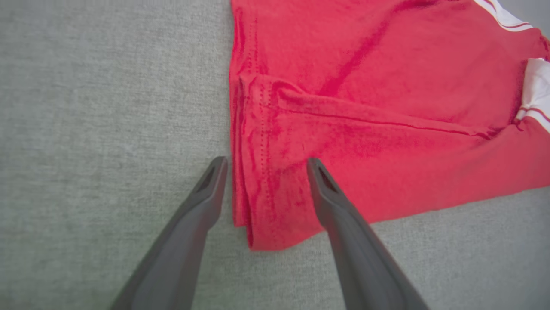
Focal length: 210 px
Q: How long would a straight line from the surface at column 485, row 18 to the surface at column 427, row 103 be?
A) 177 millimeters
B) 108 millimeters
A: A
Q: Report the depth value at the surface at column 294, row 134.
A) 58 millimeters
B) 124 millimeters
C) 27 millimeters
A: B
Q: What's the depth to the surface at column 331, row 39?
A) 152 millimeters
B) 266 millimeters
A: A
Q: Need the closer of the surface at column 357, row 193 and the surface at column 427, row 103 to the camera.
A) the surface at column 357, row 193
B) the surface at column 427, row 103
A: A
Q: Which of the surface at column 396, row 96 and the surface at column 397, row 220 is at the front, depth-wise?
A) the surface at column 397, row 220
B) the surface at column 396, row 96
A: A
